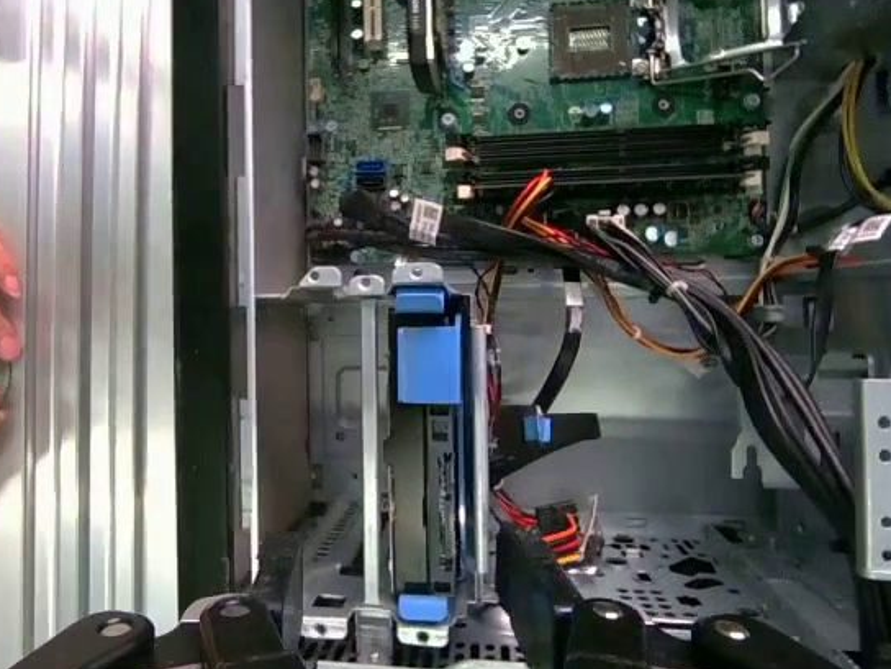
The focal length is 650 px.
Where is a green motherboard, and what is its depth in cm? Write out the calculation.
Location: (542, 86)
Edge pixels: (308, 78), (757, 78)
Apparent size = 757 − 308 = 449 px
Actual size ≈ 23.9 cm
Distance from the camera = focal length × actual size / apparent size = 650 × 23.9 / 449 = 34.6 cm
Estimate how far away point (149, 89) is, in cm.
41.2
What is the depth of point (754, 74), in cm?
31.5
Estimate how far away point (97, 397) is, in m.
0.416
